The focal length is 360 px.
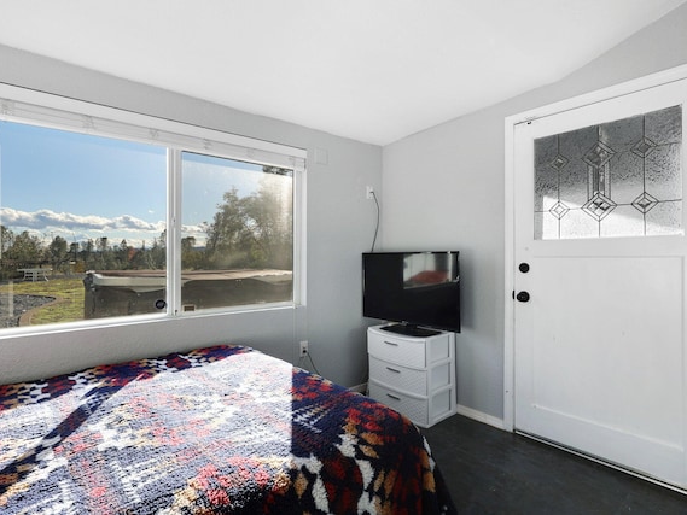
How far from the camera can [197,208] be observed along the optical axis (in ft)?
8.25

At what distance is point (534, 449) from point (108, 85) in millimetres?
3387

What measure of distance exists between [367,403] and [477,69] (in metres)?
2.01

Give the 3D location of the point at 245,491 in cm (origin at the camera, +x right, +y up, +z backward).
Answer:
(-28, -66, -102)

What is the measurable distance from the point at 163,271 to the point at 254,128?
1.21m

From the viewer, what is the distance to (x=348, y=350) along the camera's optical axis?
10.5 ft

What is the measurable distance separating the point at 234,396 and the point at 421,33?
203 centimetres

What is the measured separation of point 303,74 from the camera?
221 centimetres

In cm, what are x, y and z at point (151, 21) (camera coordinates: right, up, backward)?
(-90, 111, -169)

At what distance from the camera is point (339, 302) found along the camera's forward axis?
125 inches

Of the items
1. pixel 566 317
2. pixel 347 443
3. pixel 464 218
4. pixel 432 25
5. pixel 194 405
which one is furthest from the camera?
pixel 464 218

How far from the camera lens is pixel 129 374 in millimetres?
1894

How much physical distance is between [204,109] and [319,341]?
6.40 ft

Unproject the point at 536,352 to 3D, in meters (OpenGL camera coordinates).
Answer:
(1.27, -0.63, -2.40)

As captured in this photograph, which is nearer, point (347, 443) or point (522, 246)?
point (347, 443)

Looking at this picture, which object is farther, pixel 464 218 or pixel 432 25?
pixel 464 218

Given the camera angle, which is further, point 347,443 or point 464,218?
point 464,218

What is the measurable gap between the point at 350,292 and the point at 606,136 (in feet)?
6.92

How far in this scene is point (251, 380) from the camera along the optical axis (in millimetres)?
1809

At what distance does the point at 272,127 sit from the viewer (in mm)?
2773

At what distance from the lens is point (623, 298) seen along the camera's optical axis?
2.06 m

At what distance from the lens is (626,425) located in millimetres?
2049

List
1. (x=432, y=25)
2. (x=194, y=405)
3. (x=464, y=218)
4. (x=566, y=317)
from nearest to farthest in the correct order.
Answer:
(x=194, y=405) < (x=432, y=25) < (x=566, y=317) < (x=464, y=218)
